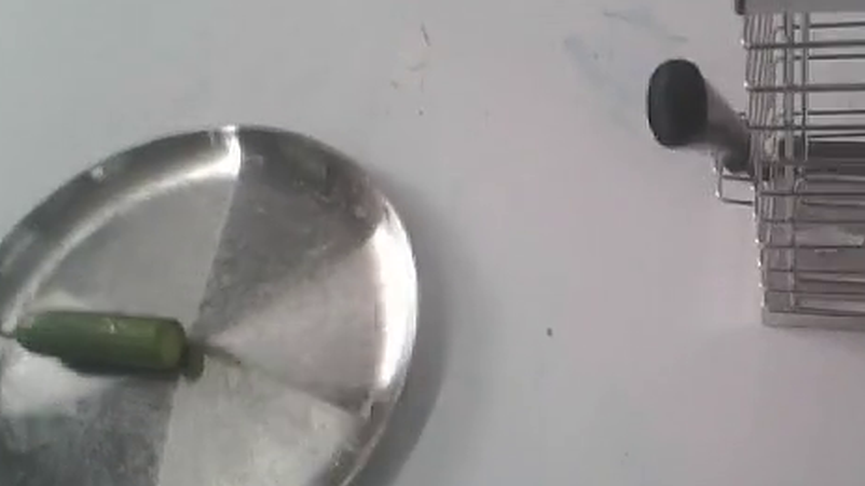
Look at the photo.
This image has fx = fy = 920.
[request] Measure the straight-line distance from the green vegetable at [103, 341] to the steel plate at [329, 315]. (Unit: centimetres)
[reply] Roughly 11.5 centimeters
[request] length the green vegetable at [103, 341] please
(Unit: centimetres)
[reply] Roughly 10.1 centimeters
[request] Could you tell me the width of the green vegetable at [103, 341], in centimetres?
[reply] Roughly 3.1 centimeters
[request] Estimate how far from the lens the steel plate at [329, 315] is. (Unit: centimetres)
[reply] Roughly 47.4 centimeters
